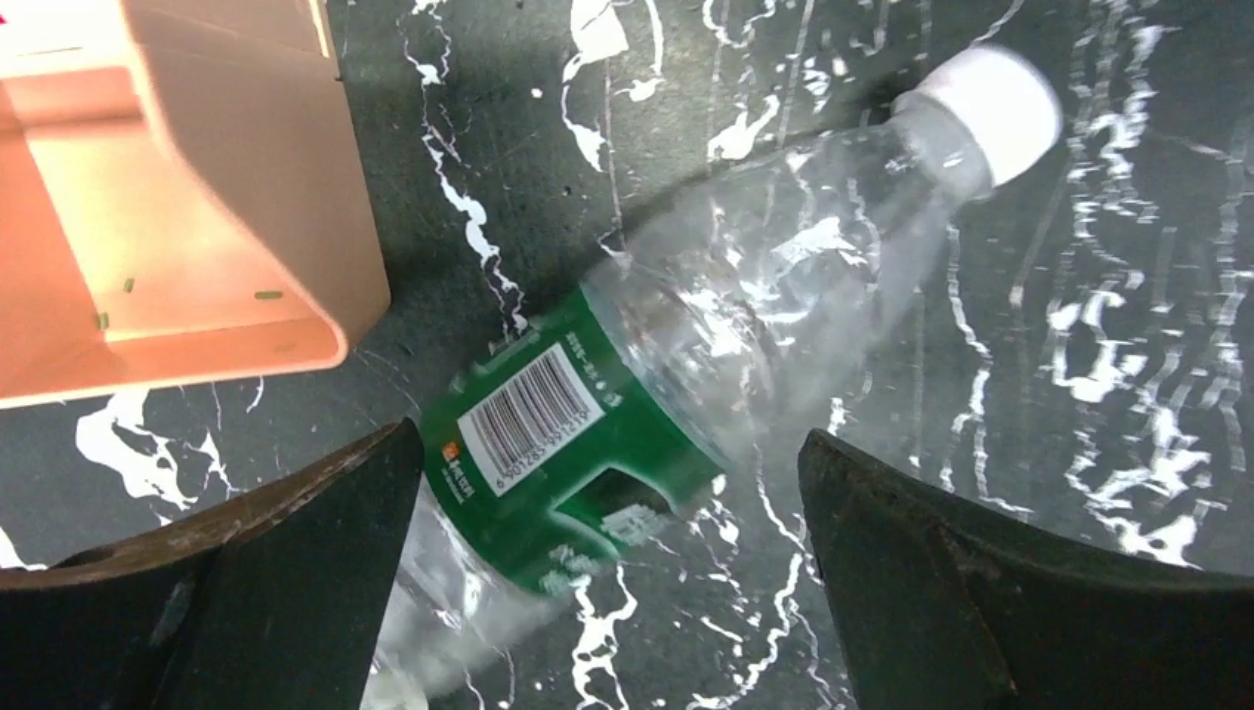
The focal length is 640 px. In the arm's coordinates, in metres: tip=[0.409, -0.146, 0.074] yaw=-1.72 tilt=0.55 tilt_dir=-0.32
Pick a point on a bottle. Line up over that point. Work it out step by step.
Bottle: pixel (685, 363)
Going straight down, the gripper lands at: (606, 441)
Gap right in the picture ≈ 0.019 m
Gap up in the picture ≈ 0.018 m
Picture right, in the arm's axes = (cos(yaw), sin(yaw)) = (cos(-1.72), sin(-1.72)) = (-0.149, -0.989)
Picture up, in the arm's axes = (-sin(yaw), cos(yaw)) = (0.989, -0.149)
Move = gap right × picture right + gap up × picture up = 0.019 × (-0.149, -0.989) + 0.018 × (0.989, -0.149) = (0.015, -0.021) m
Goal = tip + move = (0.409, -0.146) + (0.015, -0.021) = (0.424, -0.167) m
Length of the move = √(0.015² + (-0.021)²) = 0.026 m
Lined up before moving (within 0.02 m)? 0.026 ≥ 0.02, so no
